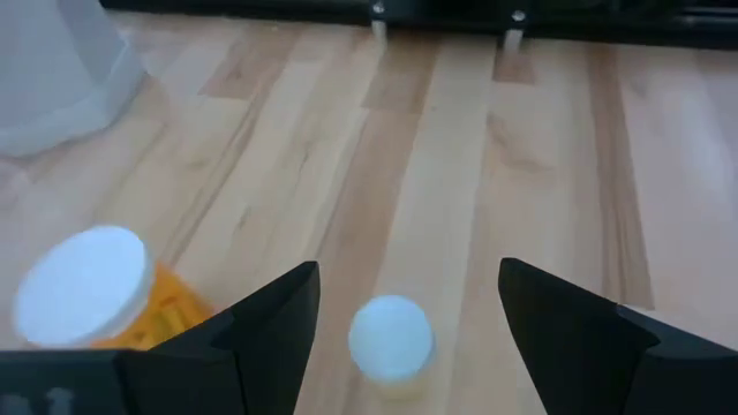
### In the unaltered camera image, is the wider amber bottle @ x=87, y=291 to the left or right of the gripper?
left

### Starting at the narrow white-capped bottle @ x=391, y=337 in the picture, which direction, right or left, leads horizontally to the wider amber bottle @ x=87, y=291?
left

